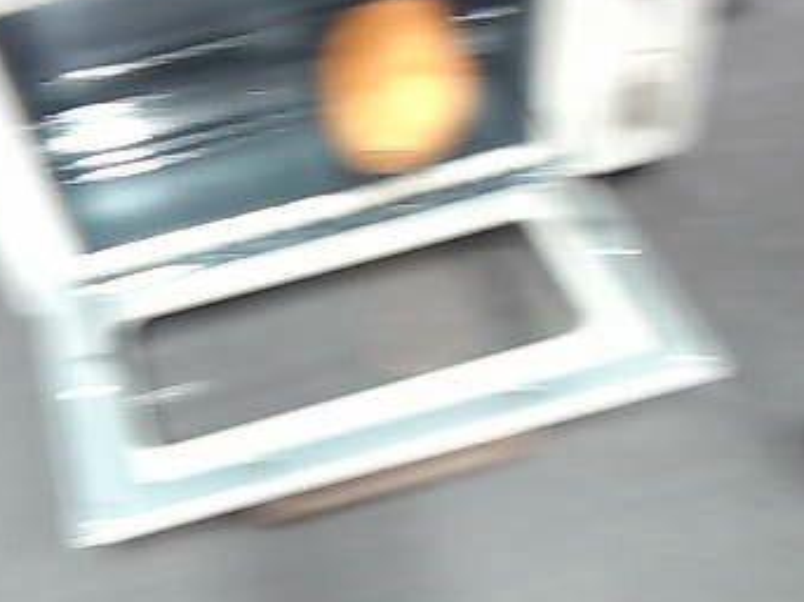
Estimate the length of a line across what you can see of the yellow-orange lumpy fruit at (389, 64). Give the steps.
Actual size ≈ 8.0 cm
Opposite edges: (369, 4), (422, 162)
Size in pixels = sqrt((422 - 369)^2 + (162 - 4)^2) = 167 px
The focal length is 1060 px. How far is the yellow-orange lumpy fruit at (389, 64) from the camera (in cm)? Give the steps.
Distance from the camera = focal length * actual size / size in pixels = 1060 * 8.0 / 167 = 50.8 cm
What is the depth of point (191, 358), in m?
0.574
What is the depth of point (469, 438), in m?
0.499
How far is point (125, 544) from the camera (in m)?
0.514
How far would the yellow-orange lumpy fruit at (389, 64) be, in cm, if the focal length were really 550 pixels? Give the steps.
Distance from the camera = focal length * actual size / size in pixels = 550 * 8.0 / 167 = 26.3 cm
